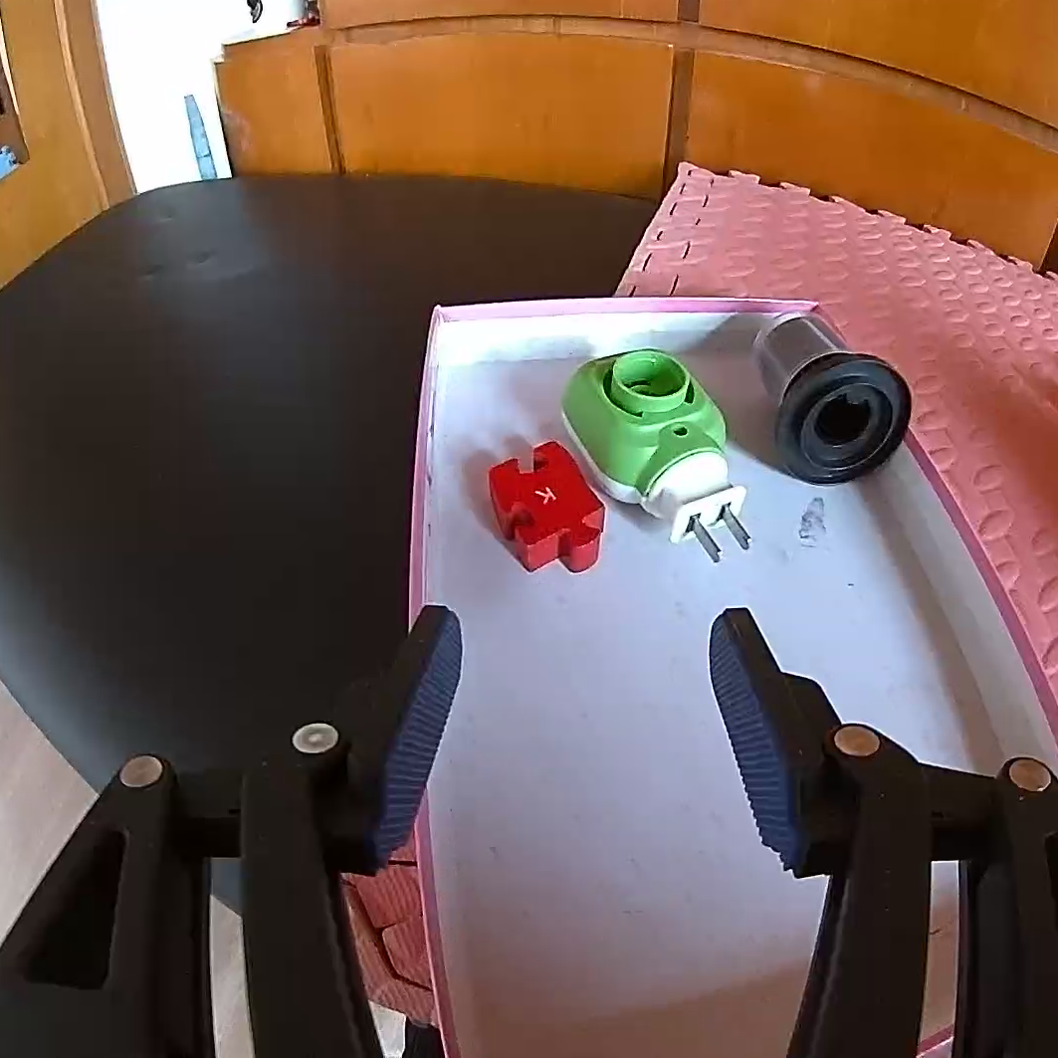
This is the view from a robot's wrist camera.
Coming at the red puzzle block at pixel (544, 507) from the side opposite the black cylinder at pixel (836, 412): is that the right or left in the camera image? left
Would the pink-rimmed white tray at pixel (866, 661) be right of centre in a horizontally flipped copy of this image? no
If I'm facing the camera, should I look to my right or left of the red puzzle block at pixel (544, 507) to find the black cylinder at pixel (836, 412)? left
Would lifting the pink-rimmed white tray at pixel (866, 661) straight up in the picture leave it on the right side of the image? yes
